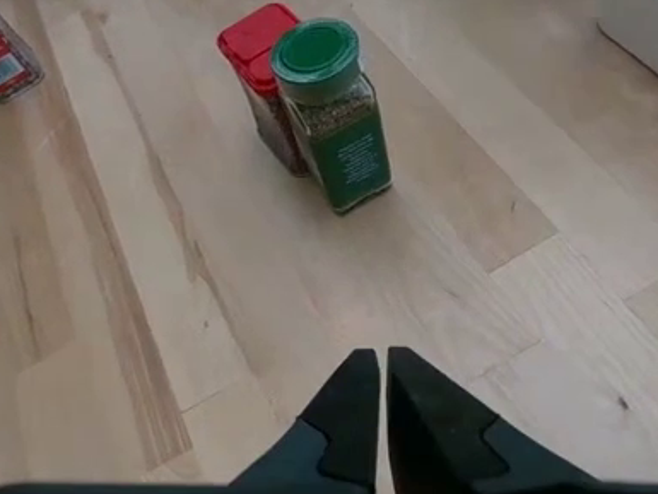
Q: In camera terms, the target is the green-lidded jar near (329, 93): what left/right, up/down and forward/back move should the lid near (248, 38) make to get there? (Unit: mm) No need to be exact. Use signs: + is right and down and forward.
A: 46, 51, -57
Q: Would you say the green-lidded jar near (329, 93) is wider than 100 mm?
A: no
